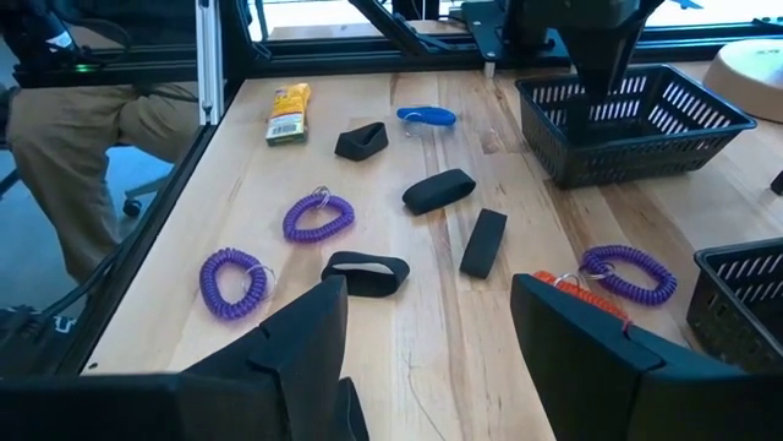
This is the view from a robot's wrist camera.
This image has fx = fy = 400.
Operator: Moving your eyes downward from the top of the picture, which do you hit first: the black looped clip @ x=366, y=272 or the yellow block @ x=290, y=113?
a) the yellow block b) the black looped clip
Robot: a) the yellow block
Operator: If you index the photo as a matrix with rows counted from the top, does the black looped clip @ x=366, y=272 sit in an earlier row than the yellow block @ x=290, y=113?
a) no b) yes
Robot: a) no
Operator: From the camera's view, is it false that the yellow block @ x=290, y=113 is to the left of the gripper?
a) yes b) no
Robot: b) no
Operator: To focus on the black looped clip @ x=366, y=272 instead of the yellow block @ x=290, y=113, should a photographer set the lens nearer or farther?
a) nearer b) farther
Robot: a) nearer
